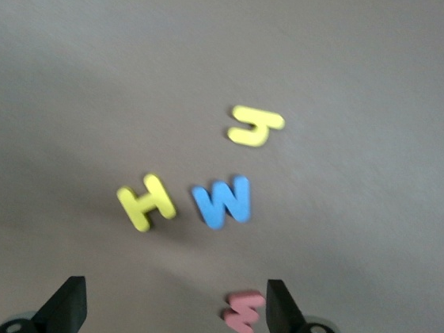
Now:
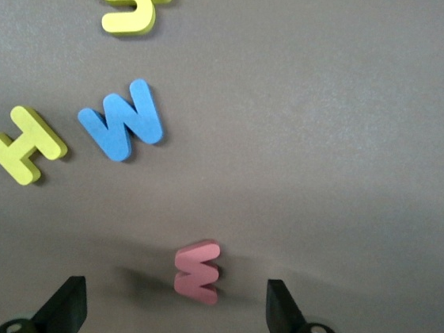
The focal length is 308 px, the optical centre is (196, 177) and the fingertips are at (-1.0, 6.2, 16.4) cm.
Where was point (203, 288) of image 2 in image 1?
[246, 325]
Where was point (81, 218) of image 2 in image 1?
[171, 261]
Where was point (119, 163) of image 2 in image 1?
[209, 227]
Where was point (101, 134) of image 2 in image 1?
[206, 207]
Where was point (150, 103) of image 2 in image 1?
[246, 195]
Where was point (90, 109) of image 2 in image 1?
[203, 189]
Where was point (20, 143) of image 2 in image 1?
[145, 201]
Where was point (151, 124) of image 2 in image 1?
[243, 209]
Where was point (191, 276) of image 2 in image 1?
[239, 315]
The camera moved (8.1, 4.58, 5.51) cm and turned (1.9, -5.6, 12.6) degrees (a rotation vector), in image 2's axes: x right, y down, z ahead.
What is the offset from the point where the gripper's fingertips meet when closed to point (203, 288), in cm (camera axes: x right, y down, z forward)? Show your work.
Same point in image 1: (246, 325)
Lens distortion: small
Without the rotation = (246, 325) rotated by (-1.9, 5.6, -12.6) degrees = (312, 323)
Parallax in x = 312 − 203 = 109 px
Pixels from centre = 312 − 196 = 116 px
Depth = (focal length × move right − pixels from centre × move ahead) ÷ parallax = (308 × 8.1 − 116 × 5.51) ÷ 109 = (2494.8 − 639.16) ÷ 109 = 1855.64 ÷ 109 = 17.0 cm
Right of the camera = (x − centre x) × depth ÷ focal length = (203 − 196) × 17.0 ÷ 308 = 0.4 cm
Down from the camera = (y − centre y) × depth ÷ focal length = (288 − 177) × 17.0 ÷ 308 = 6.1 cm
From the fingertips = (right, down, depth) − fingertips = (0.4, 6.1, 17.0) − (-1.0, 6.2, 16.4) = (1.4, -0.1, 0.6) cm
Between the fingers? maybe
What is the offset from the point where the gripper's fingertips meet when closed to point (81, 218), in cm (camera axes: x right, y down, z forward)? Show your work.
Same point in image 1: (171, 261)
Lens distortion: small
Without the rotation = (171, 261) rotated by (-1.9, 5.6, -12.6) degrees = (221, 272)
Parallax in x = 221 − 81 = 140 px
Pixels from centre = 221 − 196 = 25 px
Depth = (focal length × move right − pixels from centre × move ahead) ÷ parallax = (308 × 8.1 − 25 × 5.51) ÷ 140 = (2494.8 − 137.75) ÷ 140 = 2357.05 ÷ 140 = 16.8 cm
Right of the camera = (x − centre x) × depth ÷ focal length = (81 − 196) × 16.8 ÷ 308 = -6.3 cm
Down from the camera = (y − centre y) × depth ÷ focal length = (218 − 177) × 16.8 ÷ 308 = 2.2 cm
From the fingertips = (right, down, depth) − fingertips = (-6.3, 2.2, 16.8) − (-1.0, 6.2, 16.4) = (-5.3, -4.0, 0.4) cm
Between the fingers? no
